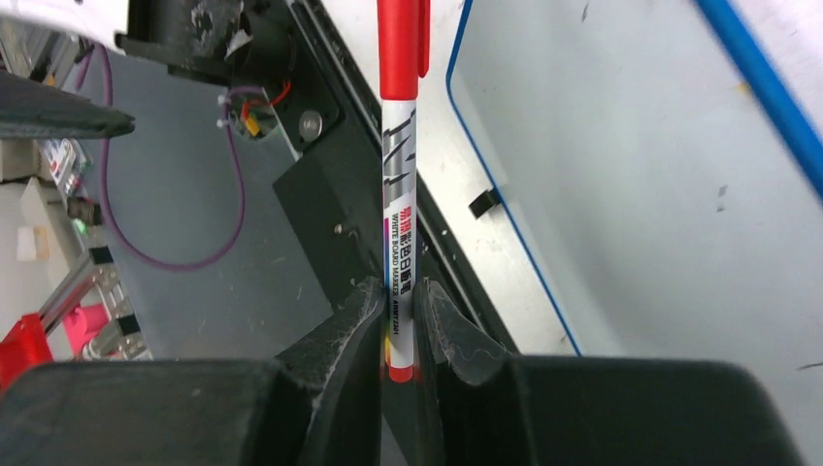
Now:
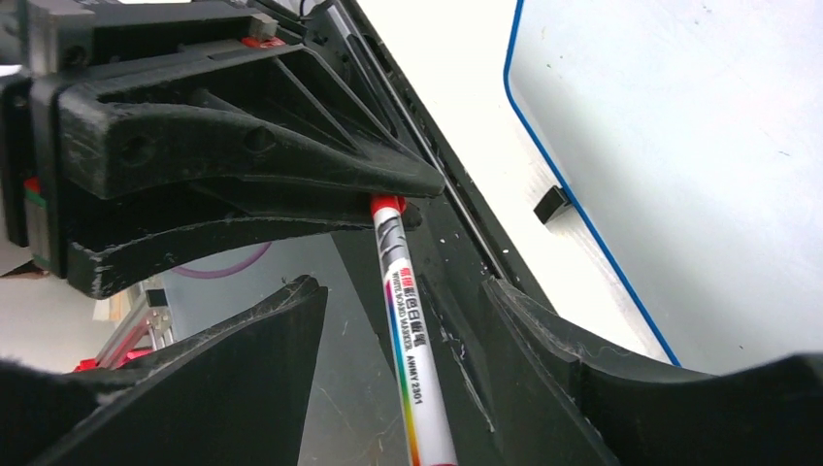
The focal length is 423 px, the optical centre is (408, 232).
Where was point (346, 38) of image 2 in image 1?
[292, 7]
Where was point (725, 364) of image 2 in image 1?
[602, 348]
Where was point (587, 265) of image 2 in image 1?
[511, 254]
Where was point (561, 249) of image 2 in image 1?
[491, 238]
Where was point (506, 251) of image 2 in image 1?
[444, 233]
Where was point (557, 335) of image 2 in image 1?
on the gripper
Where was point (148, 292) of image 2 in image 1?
[92, 250]
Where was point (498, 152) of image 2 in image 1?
[440, 146]
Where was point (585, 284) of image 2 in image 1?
[509, 270]
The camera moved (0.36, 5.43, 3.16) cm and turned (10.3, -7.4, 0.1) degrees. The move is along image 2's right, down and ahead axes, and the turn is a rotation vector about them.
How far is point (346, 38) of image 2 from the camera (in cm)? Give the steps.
Match in image 1: (292, 7)
Lens distortion: small
Without the rotation = (292, 7) rotated by (-10.3, 7.4, -0.1) degrees = (355, 101)
Shift in y = 101 - 38 = 63 px
Pixels from centre = 101 - 232 = -131 px
Depth = (focal length * move down - pixels from centre * move ahead) / shift = (423 * 5.43 - (-131) * 3.16) / 63 = (2296.89 - (-413.96)) / 63 = 2710.85 / 63 = 43.0 cm
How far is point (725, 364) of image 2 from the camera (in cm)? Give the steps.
Match in image 1: (602, 348)
Lens distortion: small
Without the rotation = (602, 348) rotated by (-10.3, 7.4, -0.1) degrees = (691, 447)
Shift in y = 447 - 364 = 83 px
Pixels from centre = 447 - 232 = 215 px
Depth = (focal length * move down - pixels from centre * move ahead) / shift = (423 * 5.43 - 215 * 3.16) / 83 = (2296.89 - 679.4) / 83 = 1617.49 / 83 = 19.5 cm
